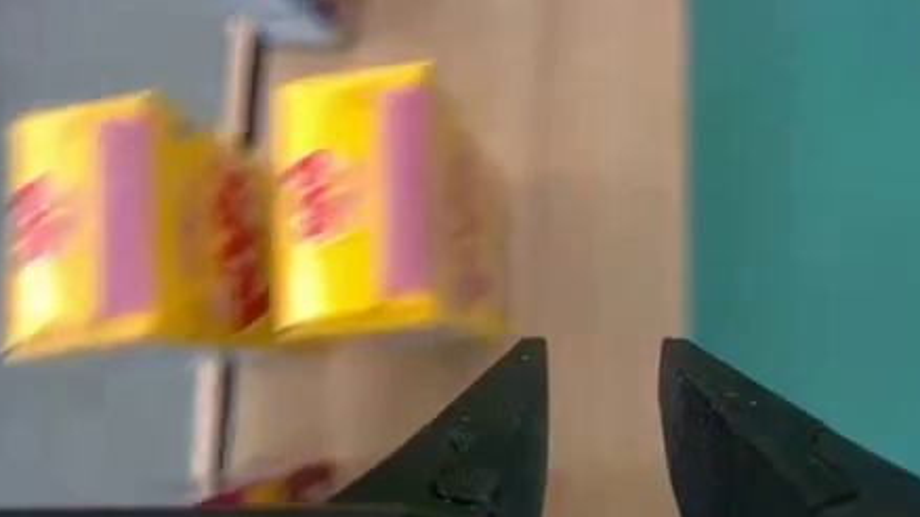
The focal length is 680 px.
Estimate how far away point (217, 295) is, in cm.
21.2
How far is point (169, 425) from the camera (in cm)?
121.9
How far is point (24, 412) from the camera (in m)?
1.249
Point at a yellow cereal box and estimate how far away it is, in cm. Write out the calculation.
Pixel: (385, 219)
Edges: (386, 68), (389, 331)
Apparent span = √((389 − 386)² + (331 − 68)²) = 263 px
Actual span ≈ 7.0 cm
Distance = focal length × actual span / apparent span = 680 × 7.0 / 263 = 18.1 cm
